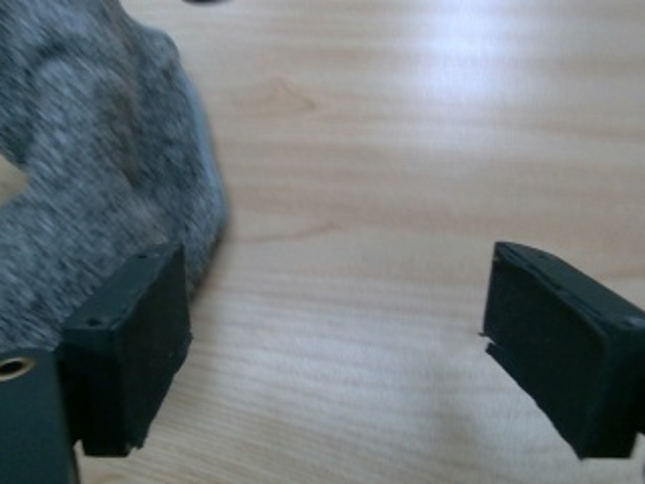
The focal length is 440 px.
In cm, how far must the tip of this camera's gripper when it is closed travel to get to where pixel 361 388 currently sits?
4.6

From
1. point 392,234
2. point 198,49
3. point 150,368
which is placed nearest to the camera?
point 150,368

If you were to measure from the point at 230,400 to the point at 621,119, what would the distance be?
0.183m

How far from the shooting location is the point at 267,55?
22.0 centimetres

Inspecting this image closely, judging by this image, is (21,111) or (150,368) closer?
(150,368)

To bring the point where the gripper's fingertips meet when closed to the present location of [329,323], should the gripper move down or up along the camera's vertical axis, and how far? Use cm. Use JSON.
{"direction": "down", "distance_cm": 2.1}

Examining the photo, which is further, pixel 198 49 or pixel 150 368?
pixel 198 49

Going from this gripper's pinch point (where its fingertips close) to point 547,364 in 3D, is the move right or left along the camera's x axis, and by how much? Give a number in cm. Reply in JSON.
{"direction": "right", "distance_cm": 3.7}

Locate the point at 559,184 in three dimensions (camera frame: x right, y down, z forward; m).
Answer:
(0.088, -0.021, 0.167)

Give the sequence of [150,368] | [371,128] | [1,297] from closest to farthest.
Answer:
[150,368] → [1,297] → [371,128]

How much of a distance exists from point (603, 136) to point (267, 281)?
0.143 m

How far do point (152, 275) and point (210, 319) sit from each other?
0.075 meters

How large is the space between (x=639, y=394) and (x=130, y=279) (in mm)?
86

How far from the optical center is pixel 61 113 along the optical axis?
0.394 feet

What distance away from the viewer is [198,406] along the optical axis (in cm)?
13.7

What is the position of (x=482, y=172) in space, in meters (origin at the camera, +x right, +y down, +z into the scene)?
(0.062, -0.027, 0.173)

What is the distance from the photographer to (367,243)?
16.2cm

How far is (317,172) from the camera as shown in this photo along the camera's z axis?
180 millimetres

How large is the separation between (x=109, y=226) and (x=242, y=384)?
6.4 centimetres

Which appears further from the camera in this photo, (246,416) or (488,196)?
(488,196)

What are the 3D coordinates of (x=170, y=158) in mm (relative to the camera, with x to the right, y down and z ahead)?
(-62, -34, 176)

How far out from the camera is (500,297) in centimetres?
9.5

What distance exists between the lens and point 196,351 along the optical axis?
146 millimetres

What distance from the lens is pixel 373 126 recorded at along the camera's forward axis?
19.0 centimetres

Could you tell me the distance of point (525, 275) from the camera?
0.284ft

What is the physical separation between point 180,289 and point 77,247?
3.9 centimetres

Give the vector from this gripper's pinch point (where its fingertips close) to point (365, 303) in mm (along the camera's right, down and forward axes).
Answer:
(11, 14, 37)
